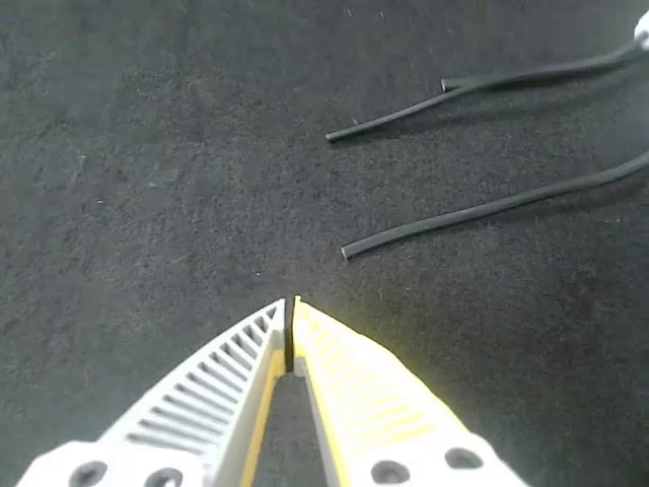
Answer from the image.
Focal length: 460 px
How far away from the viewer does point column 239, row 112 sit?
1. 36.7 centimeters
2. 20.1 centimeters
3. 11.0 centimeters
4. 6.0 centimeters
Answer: 2
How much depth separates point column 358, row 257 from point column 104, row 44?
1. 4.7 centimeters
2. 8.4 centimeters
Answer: 1
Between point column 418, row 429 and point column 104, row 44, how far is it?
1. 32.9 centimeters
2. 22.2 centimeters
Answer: 2
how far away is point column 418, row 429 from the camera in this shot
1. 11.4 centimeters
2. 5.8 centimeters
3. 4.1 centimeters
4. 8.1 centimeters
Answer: 4
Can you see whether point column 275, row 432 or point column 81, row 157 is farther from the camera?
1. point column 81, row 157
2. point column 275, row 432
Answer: 1
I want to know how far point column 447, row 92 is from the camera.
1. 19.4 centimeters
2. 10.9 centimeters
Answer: 1
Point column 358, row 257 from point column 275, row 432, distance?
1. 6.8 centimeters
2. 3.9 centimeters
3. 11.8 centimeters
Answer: 1
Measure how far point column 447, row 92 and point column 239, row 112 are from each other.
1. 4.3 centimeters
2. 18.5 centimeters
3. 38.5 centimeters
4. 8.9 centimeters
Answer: 4
